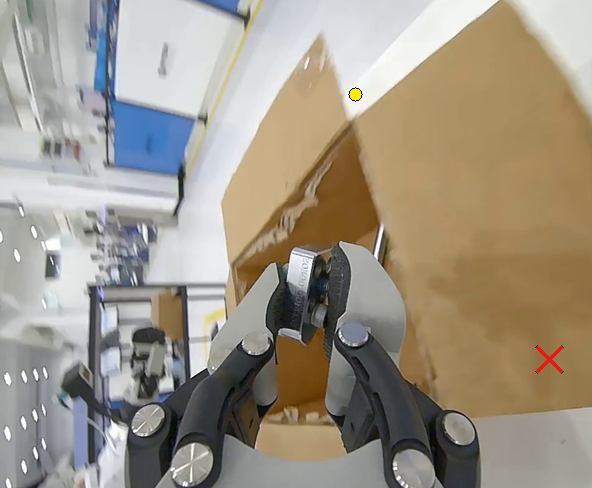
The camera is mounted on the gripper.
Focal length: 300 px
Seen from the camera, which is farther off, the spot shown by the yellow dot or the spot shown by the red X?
spot shown by the yellow dot

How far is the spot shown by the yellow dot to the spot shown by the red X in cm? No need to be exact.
46

